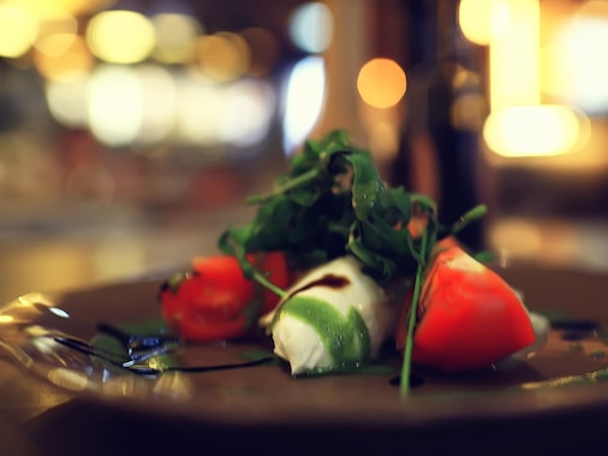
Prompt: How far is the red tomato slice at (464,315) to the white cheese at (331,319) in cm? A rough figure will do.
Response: approx. 5 cm

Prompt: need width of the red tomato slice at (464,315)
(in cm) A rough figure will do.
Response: approx. 4 cm

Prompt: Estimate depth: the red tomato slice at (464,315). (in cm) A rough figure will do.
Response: approx. 43 cm

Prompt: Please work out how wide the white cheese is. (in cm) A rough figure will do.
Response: approx. 4 cm

